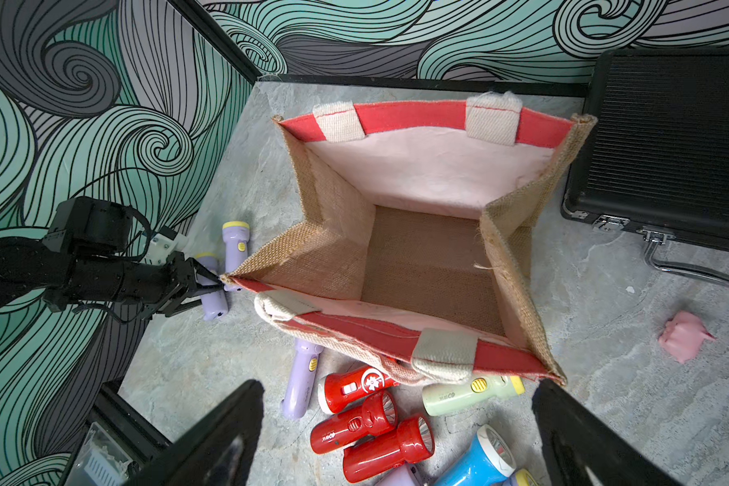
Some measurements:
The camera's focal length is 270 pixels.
the pink scrap @ [683, 334] along-axis offset from the gripper tips	16 cm.
the black hard case @ [678, 139] forward offset from fingertips along the gripper's axis	26 cm.
lateral correction for the black hard case @ [678, 139]	Right 32 cm.
the black hard case @ [678, 139] above/below tool axis (wrist cam)	Up 5 cm.
